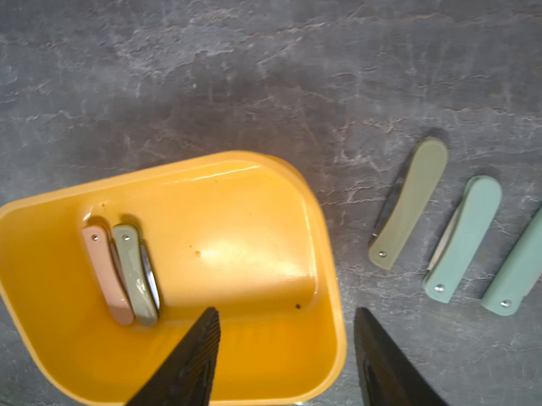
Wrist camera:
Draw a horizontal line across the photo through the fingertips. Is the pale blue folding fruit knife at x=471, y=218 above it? yes
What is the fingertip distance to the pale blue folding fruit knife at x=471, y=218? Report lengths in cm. 16.0 centimetres
